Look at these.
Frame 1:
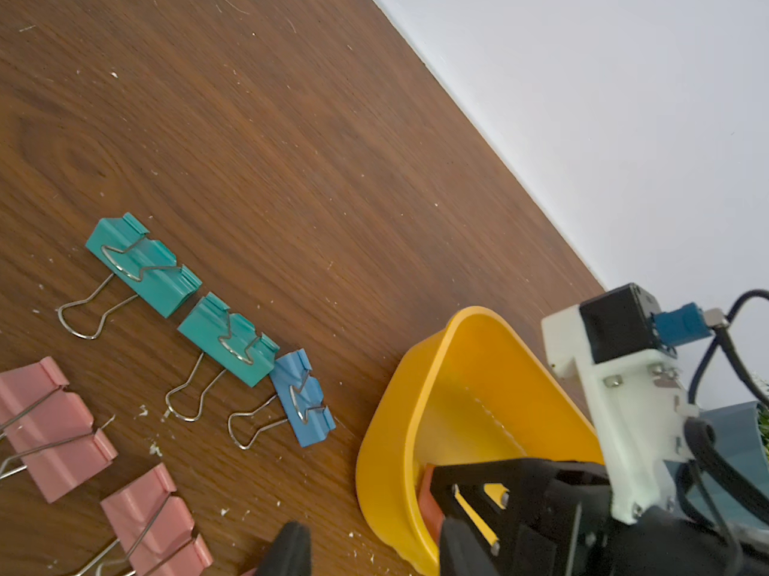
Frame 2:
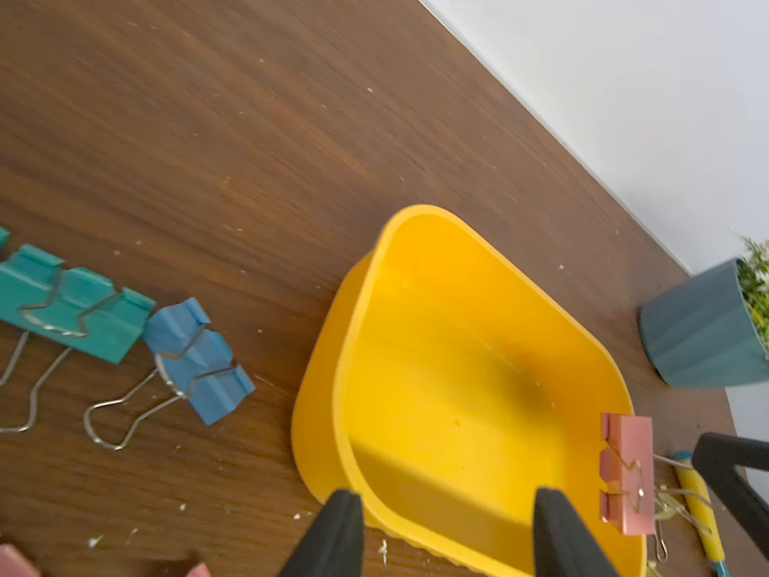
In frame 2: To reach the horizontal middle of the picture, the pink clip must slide left.
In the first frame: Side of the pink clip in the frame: left.
